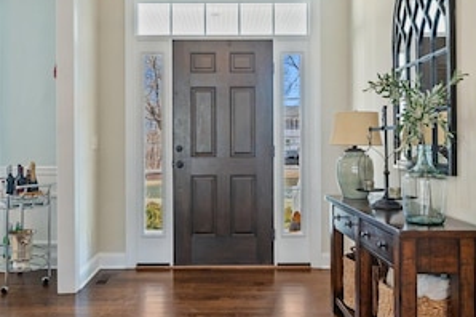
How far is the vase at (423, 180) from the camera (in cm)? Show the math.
Edge pixels: (425, 144), (425, 226)
True span ≈ 36.9 cm
Span in the image = 226 - 144 = 82 px
Focal length ≈ 560 px
Distance = focal length × true span / span in the image = 560 × 36.9 / 82 = 252.0 cm
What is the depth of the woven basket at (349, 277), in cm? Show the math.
Edge pixels: (349, 252), (348, 306)
True span ≈ 33.8 cm
Span in the image = √((349 - 348)² + (306 - 252)²) = 54 px
Distance = focal length × true span / span in the image = 560 × 33.8 / 54 = 350.5 cm
